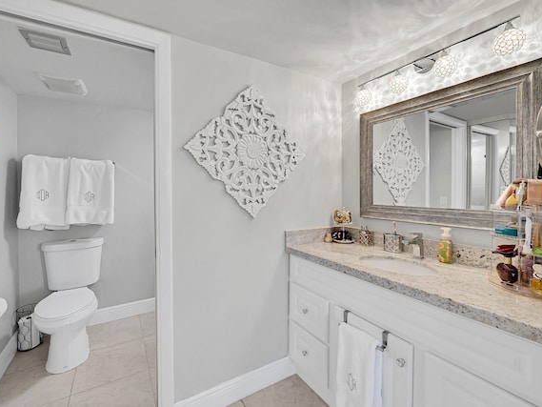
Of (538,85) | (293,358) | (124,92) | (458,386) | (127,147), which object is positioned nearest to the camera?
(458,386)

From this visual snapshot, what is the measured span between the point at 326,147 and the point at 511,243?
1.25 m

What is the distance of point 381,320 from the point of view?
125 cm

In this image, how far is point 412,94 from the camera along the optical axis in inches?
66.6

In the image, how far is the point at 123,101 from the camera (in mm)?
2424

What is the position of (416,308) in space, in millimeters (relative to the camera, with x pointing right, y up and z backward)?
(597, -431, -1112)

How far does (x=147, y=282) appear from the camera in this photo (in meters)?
2.82

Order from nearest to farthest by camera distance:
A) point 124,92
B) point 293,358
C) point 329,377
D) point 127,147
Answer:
point 329,377 → point 293,358 → point 124,92 → point 127,147

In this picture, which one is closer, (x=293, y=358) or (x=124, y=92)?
(x=293, y=358)

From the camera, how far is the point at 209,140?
1548 mm

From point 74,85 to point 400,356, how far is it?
2789 millimetres

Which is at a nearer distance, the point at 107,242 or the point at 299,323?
the point at 299,323

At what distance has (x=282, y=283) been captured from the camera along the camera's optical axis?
1.88m

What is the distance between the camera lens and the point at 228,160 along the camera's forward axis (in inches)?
63.5

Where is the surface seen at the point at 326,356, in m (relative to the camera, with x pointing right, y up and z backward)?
(0.32, -0.90, -1.57)

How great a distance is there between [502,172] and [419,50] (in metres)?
0.86

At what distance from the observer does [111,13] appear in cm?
127

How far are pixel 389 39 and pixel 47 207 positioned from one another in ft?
9.20

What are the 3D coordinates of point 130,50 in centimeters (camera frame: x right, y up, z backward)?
(-81, 88, -149)

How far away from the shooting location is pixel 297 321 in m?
1.82

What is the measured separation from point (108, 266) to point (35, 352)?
2.73ft

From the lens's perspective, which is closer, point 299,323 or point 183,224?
point 183,224

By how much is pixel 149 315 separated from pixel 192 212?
1.92 metres
